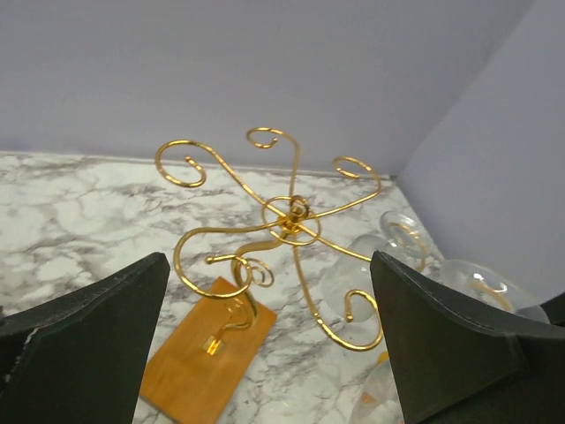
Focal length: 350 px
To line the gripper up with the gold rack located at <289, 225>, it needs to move 0.4 inches right.
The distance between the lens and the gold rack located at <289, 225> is 12.1 inches.
